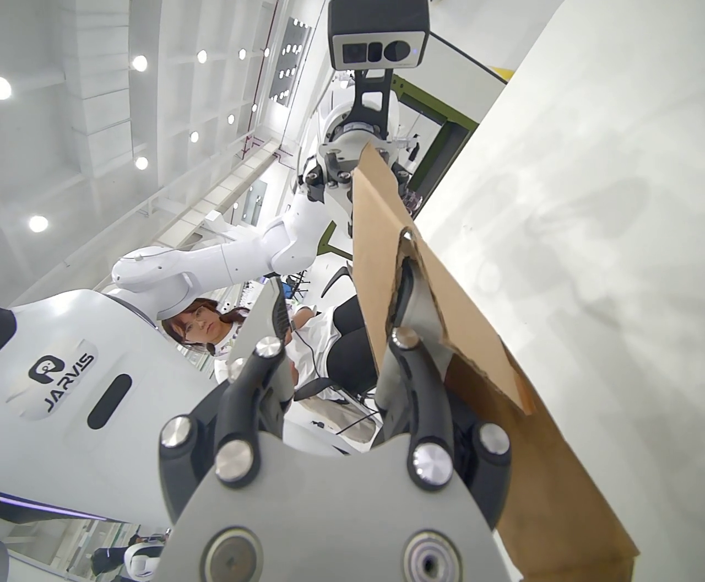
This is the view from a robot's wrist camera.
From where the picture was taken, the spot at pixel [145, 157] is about four hundred twenty-three centimetres away.
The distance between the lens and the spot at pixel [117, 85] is three hundred forty-seven centimetres.
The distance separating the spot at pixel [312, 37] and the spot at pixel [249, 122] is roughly two hundred thirty centimetres.
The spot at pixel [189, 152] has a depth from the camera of four hundred eighty-two centimetres.
